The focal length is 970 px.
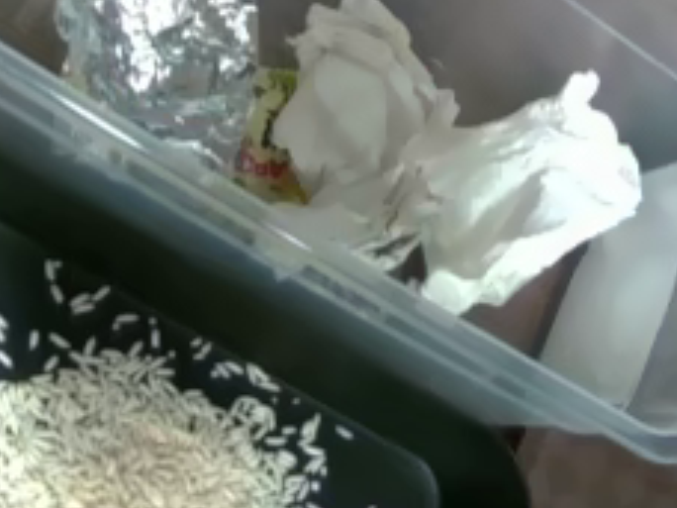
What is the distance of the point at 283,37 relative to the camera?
32.4 centimetres

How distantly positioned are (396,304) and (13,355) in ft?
0.400

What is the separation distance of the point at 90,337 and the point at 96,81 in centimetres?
7.6

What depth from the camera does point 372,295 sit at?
0.726 feet

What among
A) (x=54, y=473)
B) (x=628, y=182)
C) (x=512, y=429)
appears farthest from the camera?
(x=512, y=429)

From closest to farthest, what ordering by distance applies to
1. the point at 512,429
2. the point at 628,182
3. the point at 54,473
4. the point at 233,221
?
the point at 233,221 < the point at 54,473 < the point at 628,182 < the point at 512,429

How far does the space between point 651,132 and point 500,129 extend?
0.060m

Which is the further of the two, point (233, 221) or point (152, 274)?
point (152, 274)

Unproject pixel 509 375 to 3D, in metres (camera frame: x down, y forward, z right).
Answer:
(0.029, 0.237, 0.041)

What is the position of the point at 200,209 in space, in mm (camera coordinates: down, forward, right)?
(-10, 218, -32)

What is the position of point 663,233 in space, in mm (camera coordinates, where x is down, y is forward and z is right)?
(-7, 310, 102)

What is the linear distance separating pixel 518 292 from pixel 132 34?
0.159 meters

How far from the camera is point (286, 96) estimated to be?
317 millimetres

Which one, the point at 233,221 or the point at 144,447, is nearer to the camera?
the point at 233,221

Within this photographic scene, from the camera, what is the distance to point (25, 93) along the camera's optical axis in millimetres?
202

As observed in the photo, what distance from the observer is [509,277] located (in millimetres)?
309

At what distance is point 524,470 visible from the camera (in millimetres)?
331

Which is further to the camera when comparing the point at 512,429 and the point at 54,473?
the point at 512,429

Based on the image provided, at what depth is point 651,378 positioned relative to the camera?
278mm

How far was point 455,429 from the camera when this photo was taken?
0.307 metres

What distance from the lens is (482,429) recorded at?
0.998 feet

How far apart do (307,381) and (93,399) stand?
0.067 meters

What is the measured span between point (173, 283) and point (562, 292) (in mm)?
143
